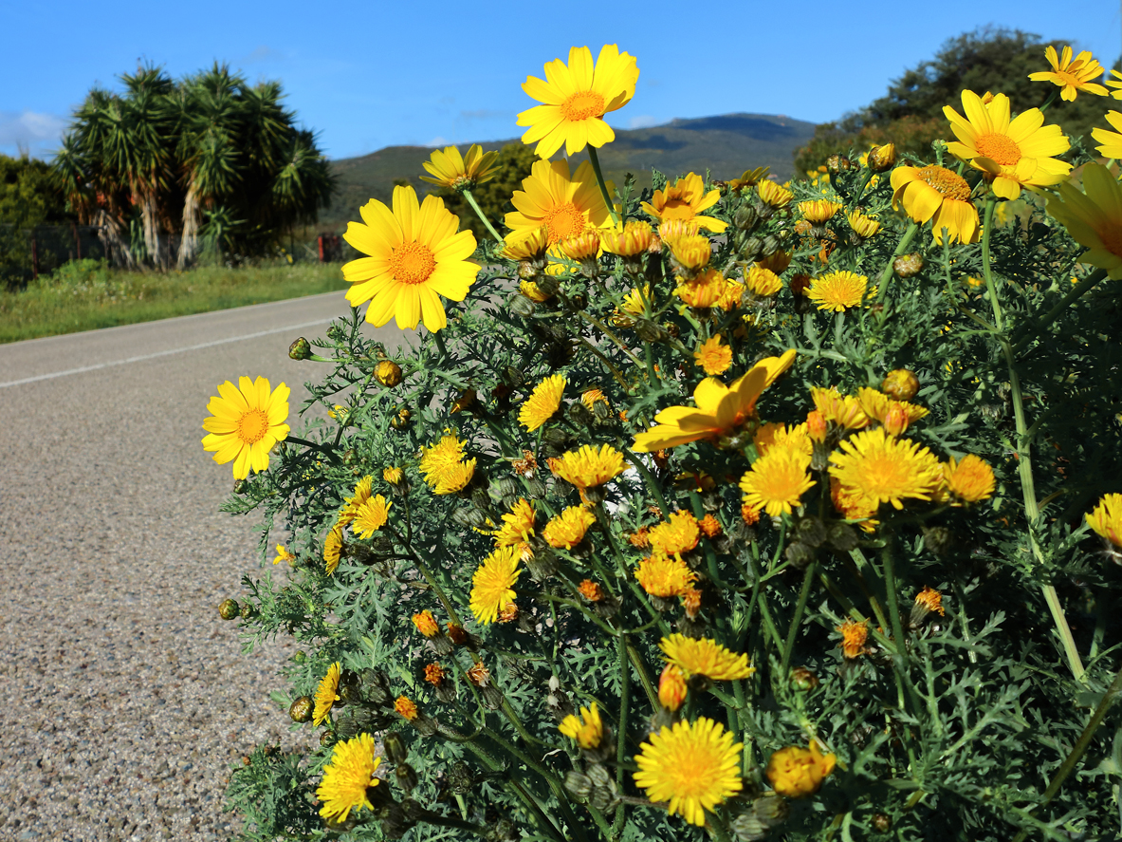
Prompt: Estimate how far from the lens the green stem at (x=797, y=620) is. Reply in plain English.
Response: The green stem at (x=797, y=620) is at a depth of 34.3 cm.

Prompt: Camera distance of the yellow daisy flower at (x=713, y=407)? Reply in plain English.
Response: The range from the camera to the yellow daisy flower at (x=713, y=407) is 34.5 cm.

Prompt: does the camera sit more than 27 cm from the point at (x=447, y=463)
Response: yes

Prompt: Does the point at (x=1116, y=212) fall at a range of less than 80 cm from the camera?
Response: yes

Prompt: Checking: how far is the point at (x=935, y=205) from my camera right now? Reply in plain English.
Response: From the lens, the point at (x=935, y=205) is about 37.1 cm away.

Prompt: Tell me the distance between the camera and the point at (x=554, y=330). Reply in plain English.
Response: The distance between the lens and the point at (x=554, y=330) is 37.7 cm.

